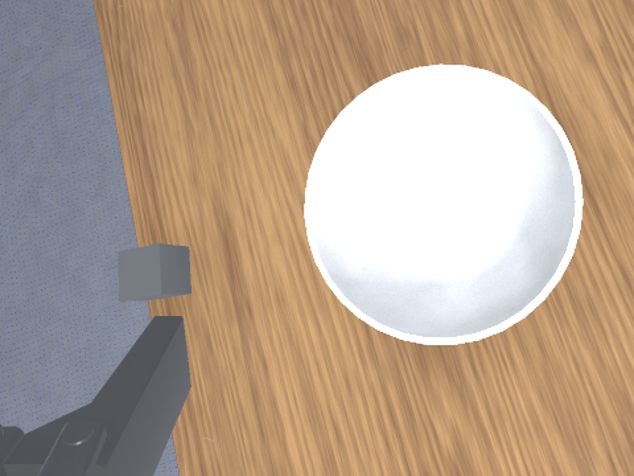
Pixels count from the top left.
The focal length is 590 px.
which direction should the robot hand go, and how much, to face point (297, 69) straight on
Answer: 5.6cm left, 2.5cm up
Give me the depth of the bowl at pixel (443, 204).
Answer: about 30.6cm
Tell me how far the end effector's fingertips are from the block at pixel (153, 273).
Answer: about 22.9cm
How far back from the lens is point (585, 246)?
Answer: about 28.5cm
